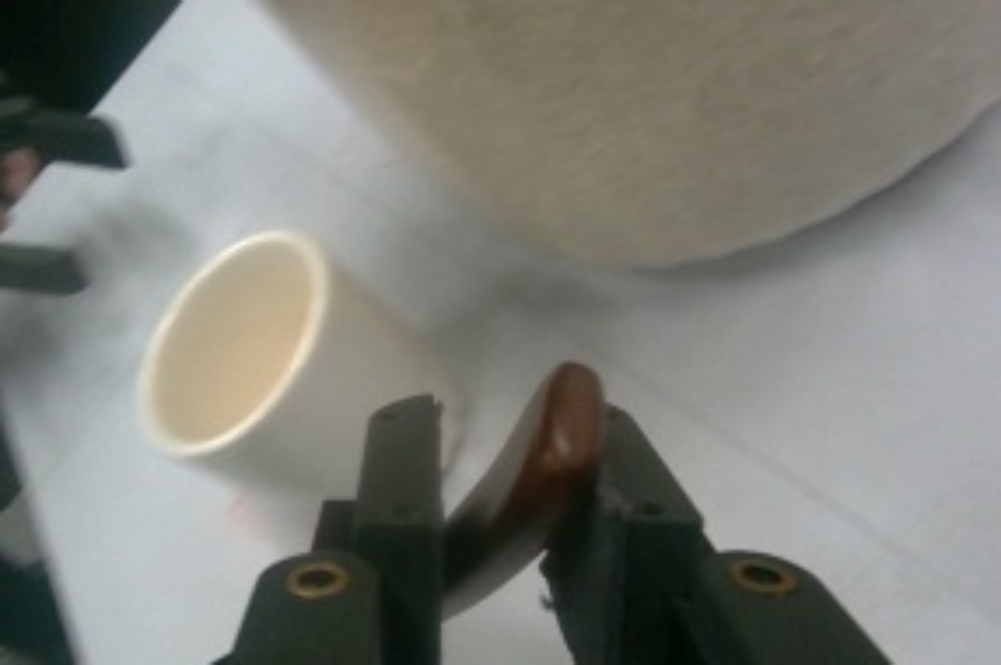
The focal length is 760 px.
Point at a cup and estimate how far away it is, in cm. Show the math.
Location: (281, 428)
Endpoints: (223, 474), (377, 301)
Size in pixels = sqrt((377 - 223)^2 + (474 - 301)^2) = 232 px
Physical size ≈ 5.6 cm
Depth = focal length * physical size / size in pixels = 760 * 5.6 / 232 = 18.3 cm
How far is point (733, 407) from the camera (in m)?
0.18
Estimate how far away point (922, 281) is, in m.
0.17
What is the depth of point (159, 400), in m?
0.20
